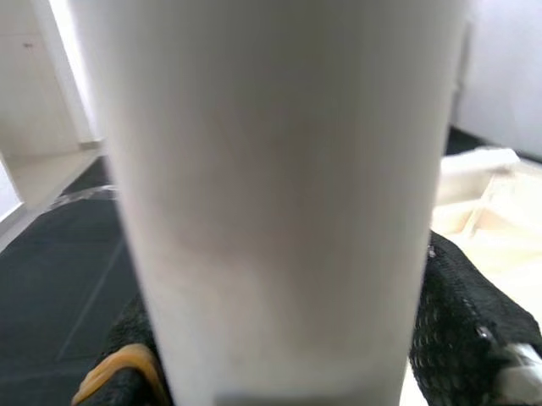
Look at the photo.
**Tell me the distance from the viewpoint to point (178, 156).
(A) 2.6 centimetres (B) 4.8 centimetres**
(B) 4.8 centimetres

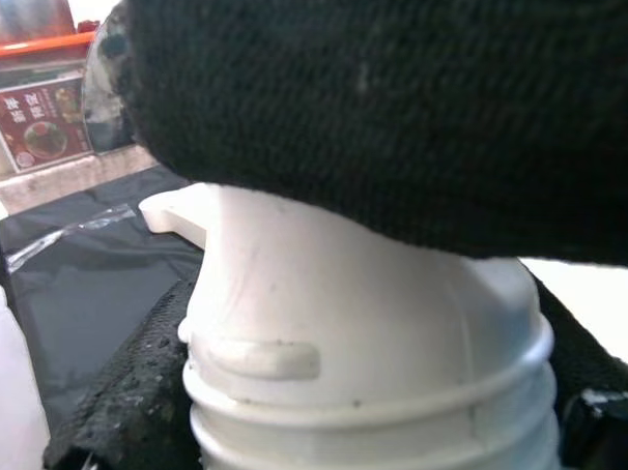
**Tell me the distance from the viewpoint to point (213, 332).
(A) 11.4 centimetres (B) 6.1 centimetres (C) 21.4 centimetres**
(B) 6.1 centimetres

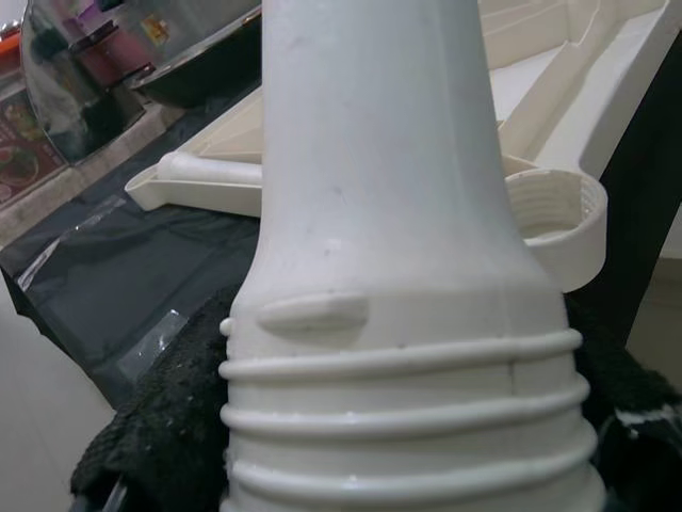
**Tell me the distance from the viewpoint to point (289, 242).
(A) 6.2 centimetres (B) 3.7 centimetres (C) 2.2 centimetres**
(A) 6.2 centimetres

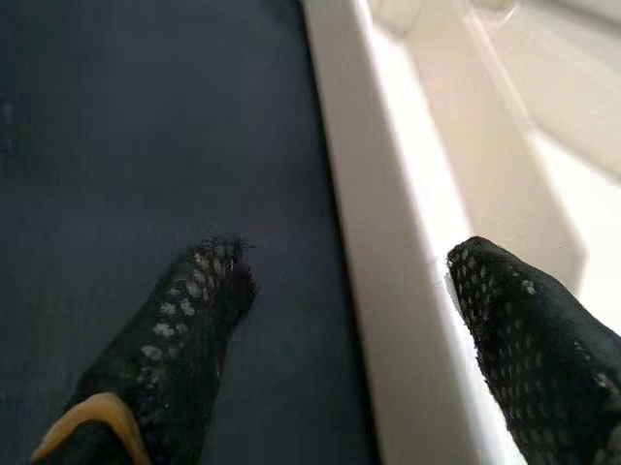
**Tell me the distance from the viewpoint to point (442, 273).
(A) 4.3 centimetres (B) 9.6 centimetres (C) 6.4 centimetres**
(B) 9.6 centimetres

